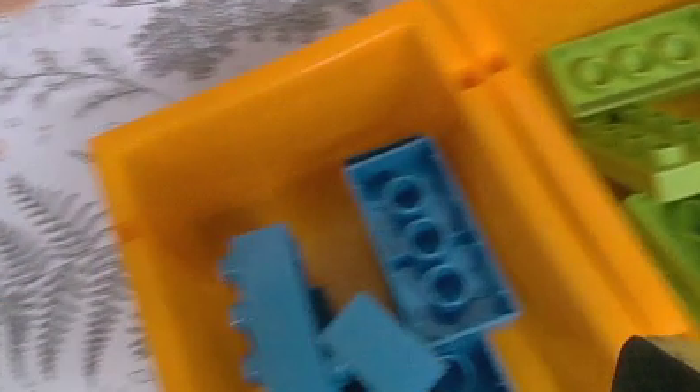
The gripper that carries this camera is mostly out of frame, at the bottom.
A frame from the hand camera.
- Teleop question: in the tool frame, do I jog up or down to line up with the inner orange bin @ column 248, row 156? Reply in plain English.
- For pointing at the inner orange bin @ column 248, row 156, the required vertical shift in the tool frame is down.
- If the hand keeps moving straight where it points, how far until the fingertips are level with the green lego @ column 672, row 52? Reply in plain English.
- Projected onto the approach axis, the distance from the fingertips to the green lego @ column 672, row 52 comes to 178 millimetres.
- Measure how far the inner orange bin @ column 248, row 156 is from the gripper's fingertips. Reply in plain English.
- The inner orange bin @ column 248, row 156 sits 152 millimetres from the gripper's fingertips.
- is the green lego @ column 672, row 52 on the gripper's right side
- yep
